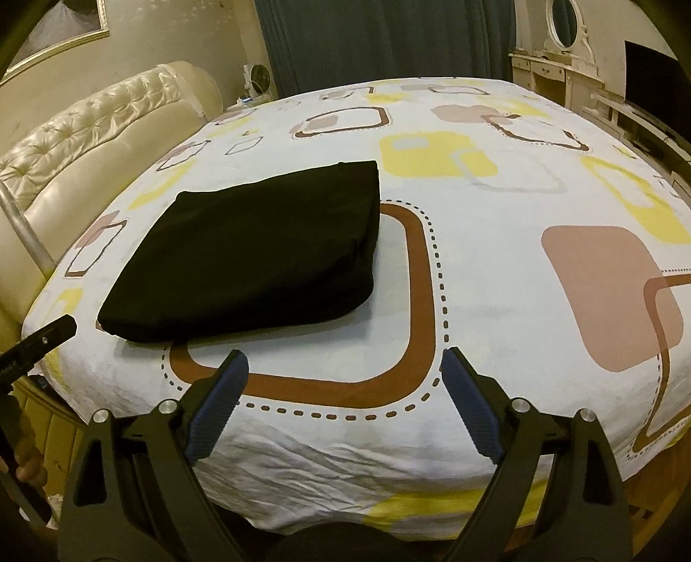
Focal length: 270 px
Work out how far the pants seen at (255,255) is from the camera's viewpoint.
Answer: about 20.2 centimetres
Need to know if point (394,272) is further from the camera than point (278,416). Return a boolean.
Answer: true
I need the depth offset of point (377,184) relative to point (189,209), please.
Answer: about -5.8 centimetres
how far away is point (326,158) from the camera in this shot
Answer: about 43.0 centimetres
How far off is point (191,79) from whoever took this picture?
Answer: about 109.6 centimetres
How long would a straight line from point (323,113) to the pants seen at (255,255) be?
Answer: about 70.1 centimetres
